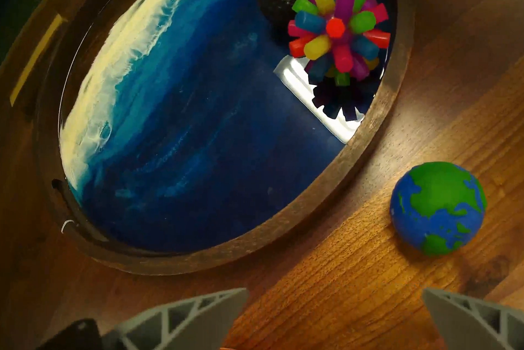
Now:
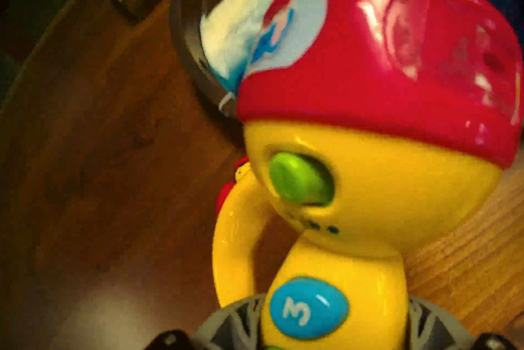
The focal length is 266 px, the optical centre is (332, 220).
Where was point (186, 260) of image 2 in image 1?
hidden
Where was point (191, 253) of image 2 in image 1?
hidden
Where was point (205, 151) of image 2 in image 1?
[78, 249]
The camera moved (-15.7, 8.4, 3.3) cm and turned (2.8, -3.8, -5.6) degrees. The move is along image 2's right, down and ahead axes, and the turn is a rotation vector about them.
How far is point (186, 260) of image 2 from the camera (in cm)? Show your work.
In image 1: hidden, so can't triangulate
Estimated depth: about 23.9 cm
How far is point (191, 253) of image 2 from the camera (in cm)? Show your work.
In image 1: hidden, so can't triangulate
Estimated depth: about 23.9 cm
